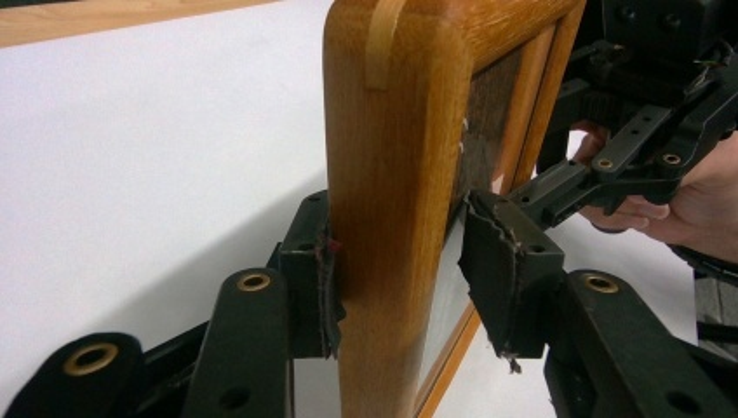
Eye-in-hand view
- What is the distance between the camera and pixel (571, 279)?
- 70mm.
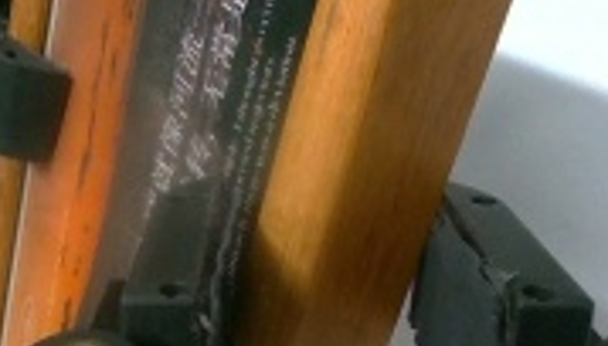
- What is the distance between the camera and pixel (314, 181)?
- 82mm.
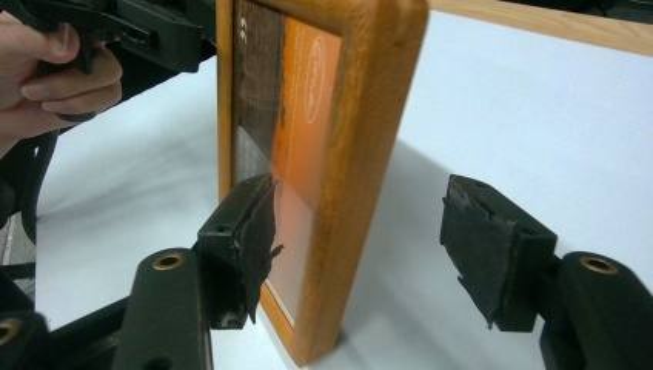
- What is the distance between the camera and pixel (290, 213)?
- 153mm.
